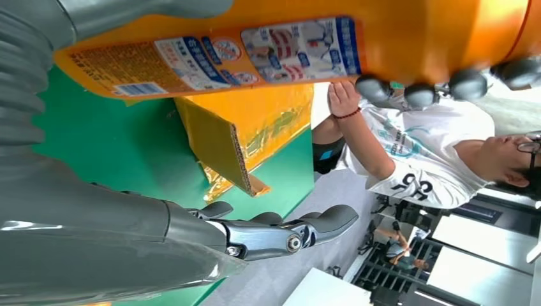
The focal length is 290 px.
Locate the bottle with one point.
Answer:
[255, 51]

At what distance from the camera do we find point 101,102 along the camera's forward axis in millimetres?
341

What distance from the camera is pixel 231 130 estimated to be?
34.9cm
